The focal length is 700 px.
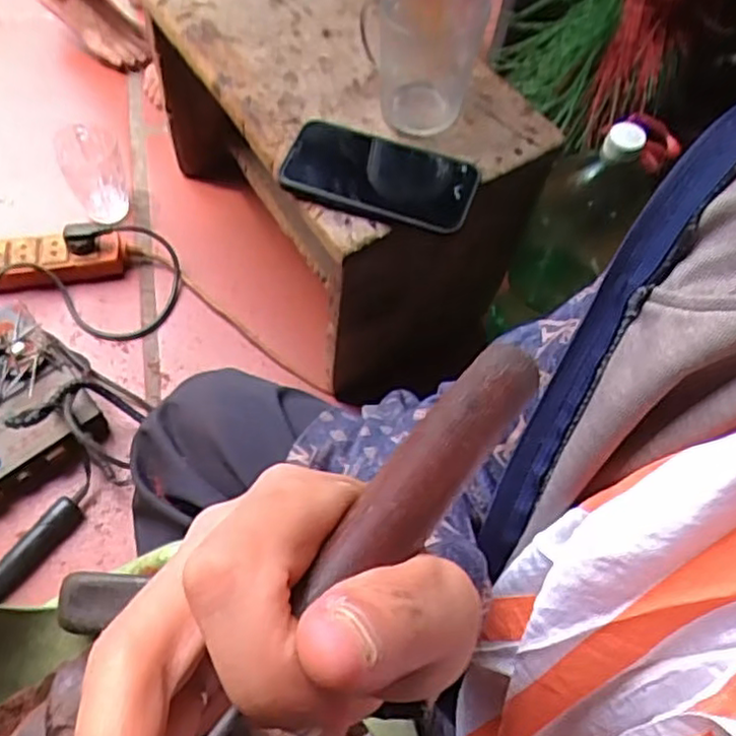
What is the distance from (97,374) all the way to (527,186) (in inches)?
19.70

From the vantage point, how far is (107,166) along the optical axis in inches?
32.88

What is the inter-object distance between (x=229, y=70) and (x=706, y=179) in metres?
0.505

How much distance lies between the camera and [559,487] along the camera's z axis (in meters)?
0.276

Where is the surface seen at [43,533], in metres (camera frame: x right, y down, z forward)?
(-0.337, 0.172, 0.699)

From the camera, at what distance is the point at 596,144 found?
81.9 centimetres

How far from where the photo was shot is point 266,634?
123mm

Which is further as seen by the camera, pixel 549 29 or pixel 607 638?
pixel 549 29

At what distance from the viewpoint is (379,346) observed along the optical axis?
78.6 cm

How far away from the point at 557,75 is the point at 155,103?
0.533 m

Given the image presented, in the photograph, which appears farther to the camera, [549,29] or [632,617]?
[549,29]

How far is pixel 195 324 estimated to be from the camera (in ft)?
2.780

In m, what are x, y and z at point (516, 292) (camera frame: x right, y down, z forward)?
(0.170, -0.086, 0.836)

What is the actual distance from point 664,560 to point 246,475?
0.369m

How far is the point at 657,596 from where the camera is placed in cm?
23.2

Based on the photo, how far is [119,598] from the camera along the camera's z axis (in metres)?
0.439

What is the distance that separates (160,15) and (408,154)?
273mm

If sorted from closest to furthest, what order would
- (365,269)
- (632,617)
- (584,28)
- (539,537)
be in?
(632,617)
(539,537)
(365,269)
(584,28)

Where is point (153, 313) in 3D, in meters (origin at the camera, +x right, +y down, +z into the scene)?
(-0.263, -0.067, 0.846)

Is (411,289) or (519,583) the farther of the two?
(411,289)

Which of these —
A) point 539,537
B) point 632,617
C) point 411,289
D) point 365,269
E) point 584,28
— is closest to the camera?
point 632,617

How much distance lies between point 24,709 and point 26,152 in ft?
2.323

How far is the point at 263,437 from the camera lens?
543 mm
